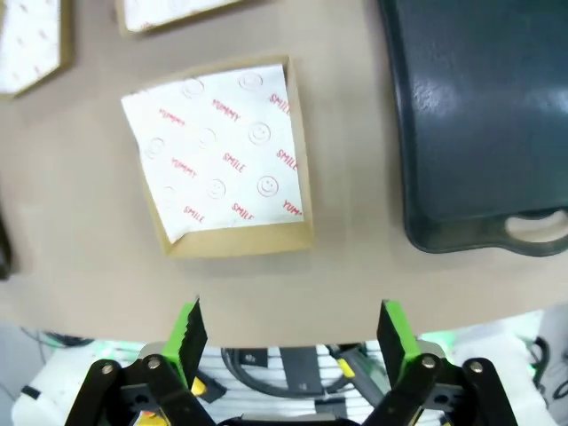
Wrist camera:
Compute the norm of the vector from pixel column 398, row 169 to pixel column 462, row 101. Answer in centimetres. I get 7.8 centimetres.
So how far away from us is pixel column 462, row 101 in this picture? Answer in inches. Roughly 8.4 inches.
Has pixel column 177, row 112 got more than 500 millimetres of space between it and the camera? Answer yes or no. no
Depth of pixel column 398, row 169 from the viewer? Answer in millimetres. Its depth is about 247 millimetres.
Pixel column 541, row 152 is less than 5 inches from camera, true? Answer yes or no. no
